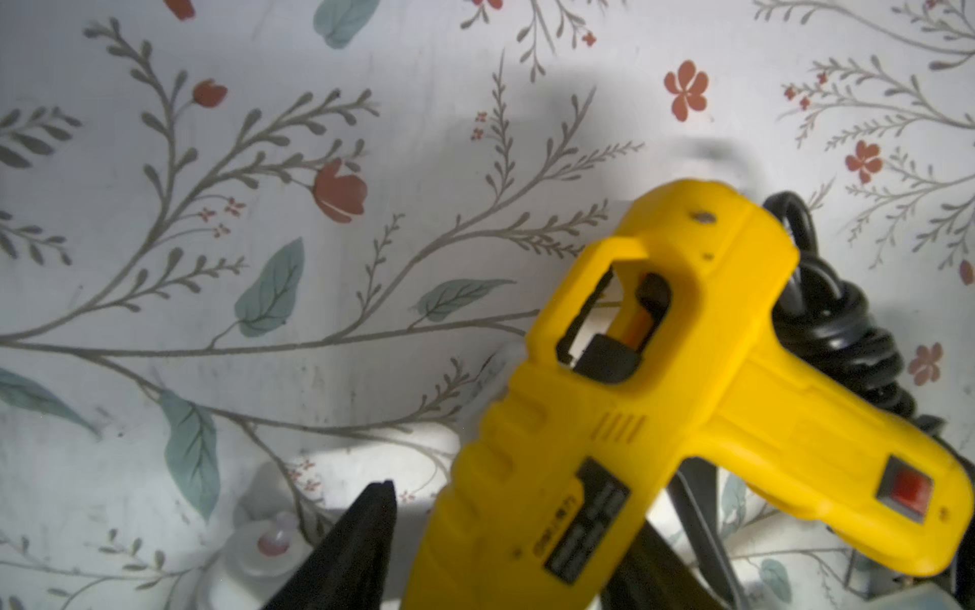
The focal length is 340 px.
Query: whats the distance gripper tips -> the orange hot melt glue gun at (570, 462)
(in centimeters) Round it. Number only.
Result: 4
